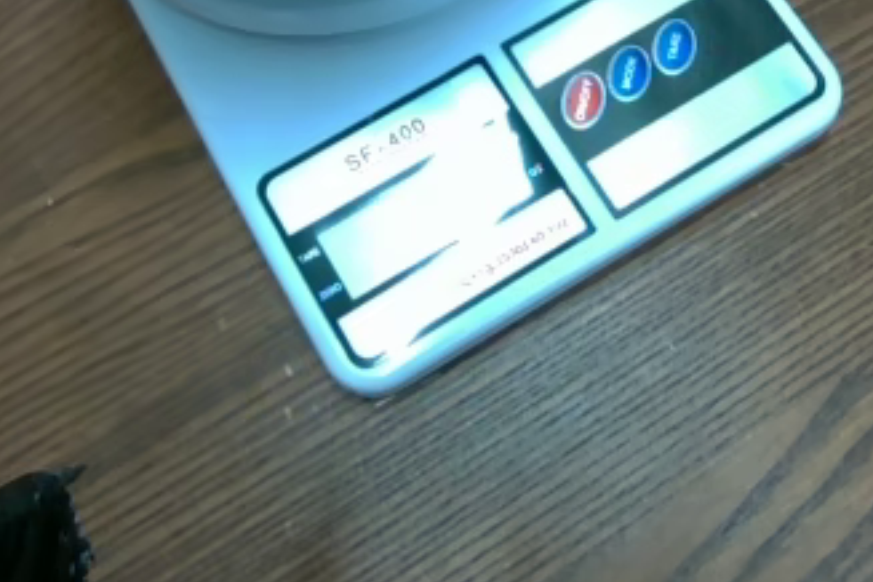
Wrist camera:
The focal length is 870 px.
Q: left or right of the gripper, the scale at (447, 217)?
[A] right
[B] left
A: [B] left
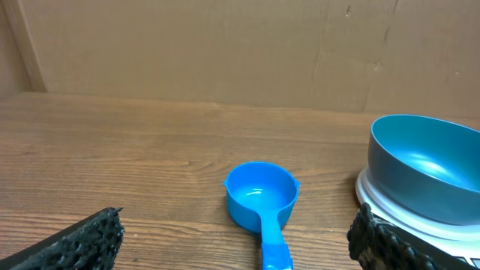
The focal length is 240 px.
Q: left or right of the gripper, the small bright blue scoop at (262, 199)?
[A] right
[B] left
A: [A] right
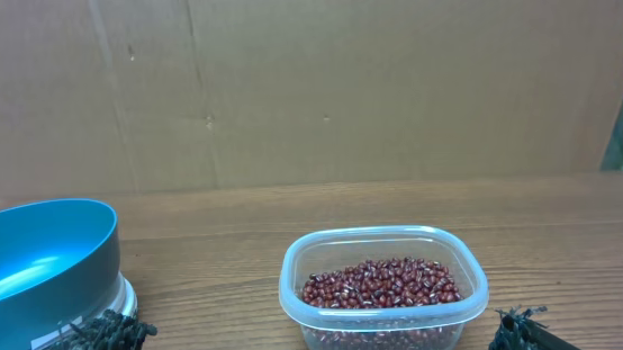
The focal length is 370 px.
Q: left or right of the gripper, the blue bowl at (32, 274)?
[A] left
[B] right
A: [A] left
